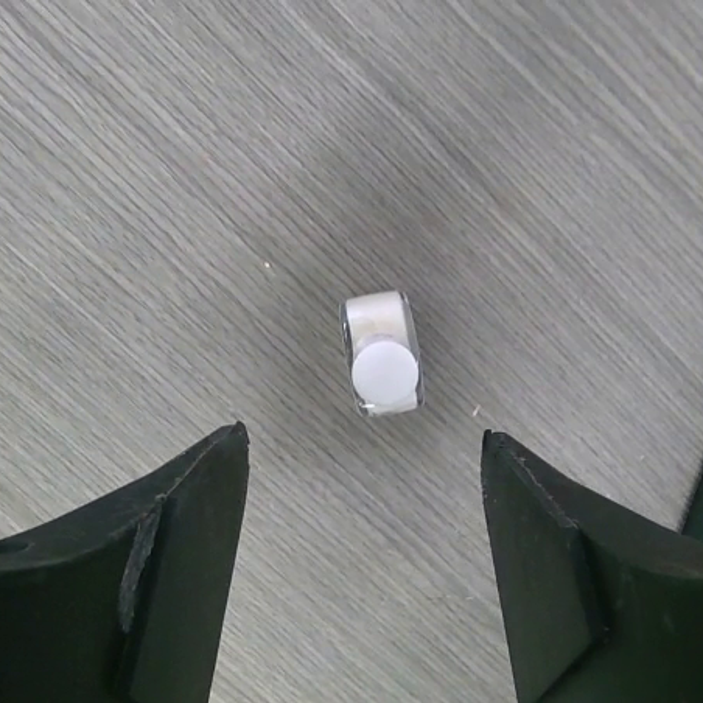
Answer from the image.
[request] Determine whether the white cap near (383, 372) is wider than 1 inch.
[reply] No.
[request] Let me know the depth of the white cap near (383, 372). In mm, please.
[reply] 139 millimetres or so.
